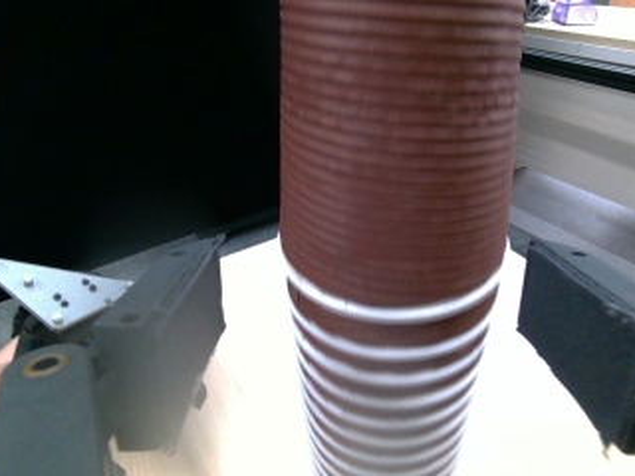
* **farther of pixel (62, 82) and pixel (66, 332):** pixel (62, 82)
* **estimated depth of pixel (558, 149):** 4.9 ft
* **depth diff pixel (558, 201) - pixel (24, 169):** 2.1 ft
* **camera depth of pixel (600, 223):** 5.7 ft
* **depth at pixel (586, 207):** 6.0 ft
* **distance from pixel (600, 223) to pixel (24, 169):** 6.7 ft
